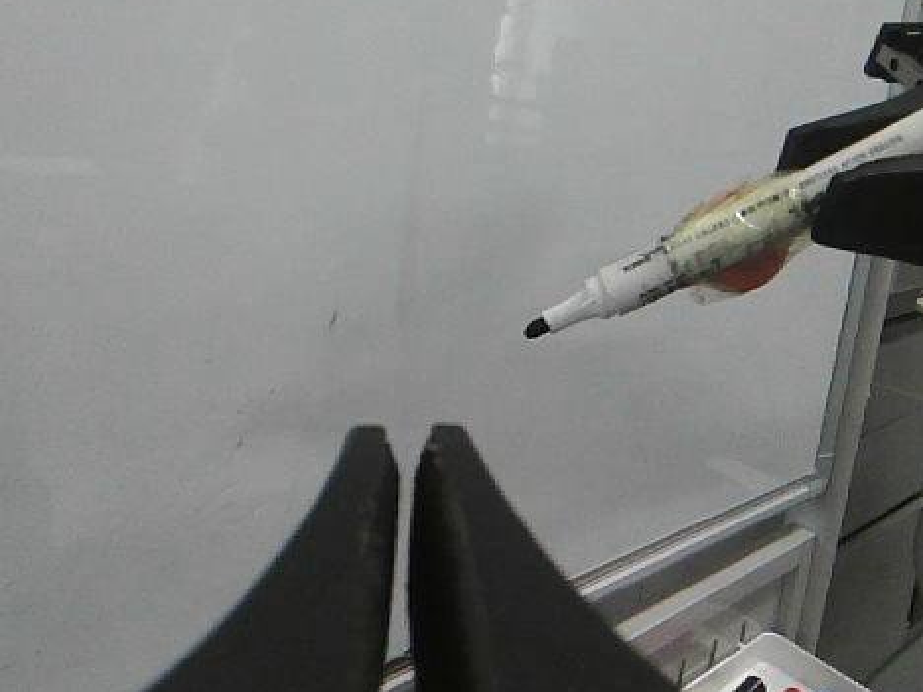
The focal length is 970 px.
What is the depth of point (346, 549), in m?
0.08
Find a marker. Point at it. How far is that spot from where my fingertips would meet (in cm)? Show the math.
Where the fingertips would meet: at (408, 495), depth ≈ 11.6 cm
Marker: at (732, 233), depth ≈ 26.5 cm
Forward = object depth - fingertip depth = 26.5 - 11.6 = 14.9 cm
Right of the fingertips ≈ 8.8 cm
Down from the fingertips ≈ -2.9 cm
Straight-line distance = √(forward² + right² + down²) = √(14.9² + 8.8² + (-2.9)²) = 17.5 cm
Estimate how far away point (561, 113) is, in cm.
42.8
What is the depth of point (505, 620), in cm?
7.4
